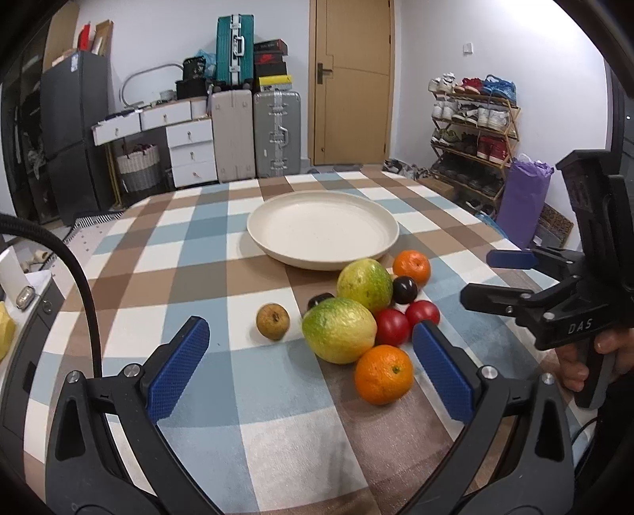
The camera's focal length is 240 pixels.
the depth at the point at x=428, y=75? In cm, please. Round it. From the viewpoint of this photo, the point at x=428, y=75 is 179cm away.
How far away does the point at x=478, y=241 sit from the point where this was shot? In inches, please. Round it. The z-distance from the camera to the point at x=478, y=241 is 15in.
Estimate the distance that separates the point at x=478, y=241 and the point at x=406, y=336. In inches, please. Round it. The Euclidean distance from the point at x=478, y=241 to the point at x=406, y=336 measures 12in.
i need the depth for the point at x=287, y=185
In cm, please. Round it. The estimated depth of the point at x=287, y=185 from the camera is 58cm.
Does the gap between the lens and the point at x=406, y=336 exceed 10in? nope
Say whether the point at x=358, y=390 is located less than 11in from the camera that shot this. yep
